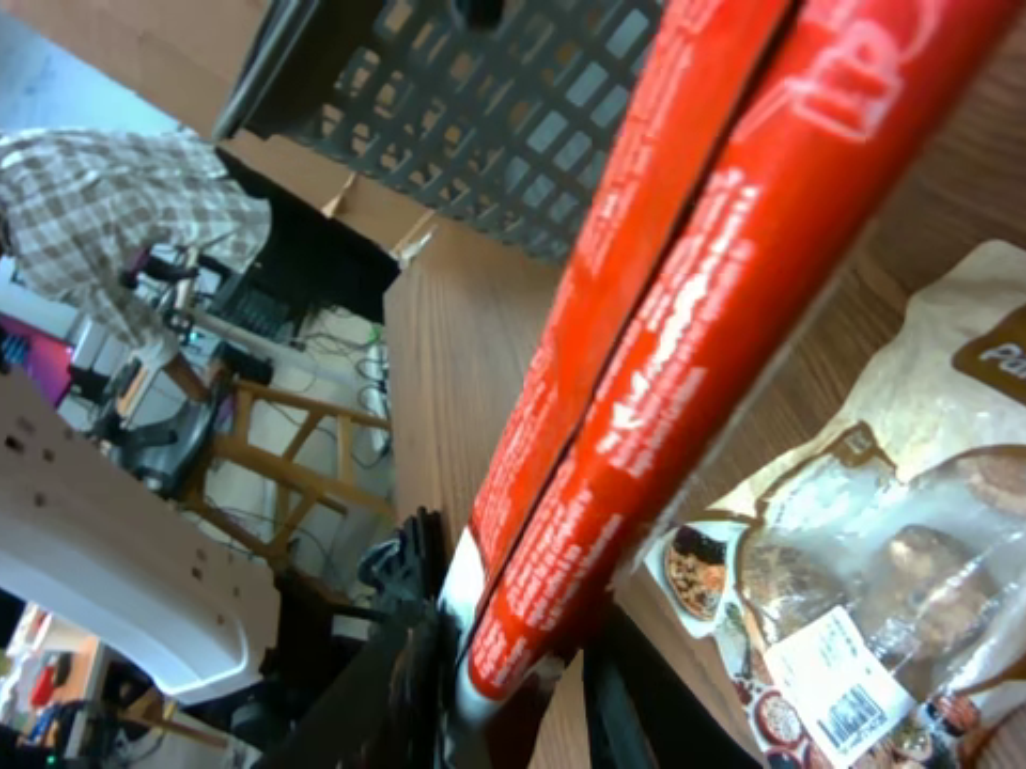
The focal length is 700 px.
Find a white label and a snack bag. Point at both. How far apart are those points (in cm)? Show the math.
White label: pixel (838, 686), depth ≈ 25.6 cm
Snack bag: pixel (967, 537), depth ≈ 25.0 cm
Difference in the image plane ≈ 7.2 cm
Depth difference = 25.6 - 25.0 = 0.6 cm
Straight-line distance = √(difference in the image plane² + depth difference²) = √(7.2² + 0.6²) = 7.2 cm
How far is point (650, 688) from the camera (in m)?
0.07
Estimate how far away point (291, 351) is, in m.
3.51
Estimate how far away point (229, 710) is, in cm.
36.6
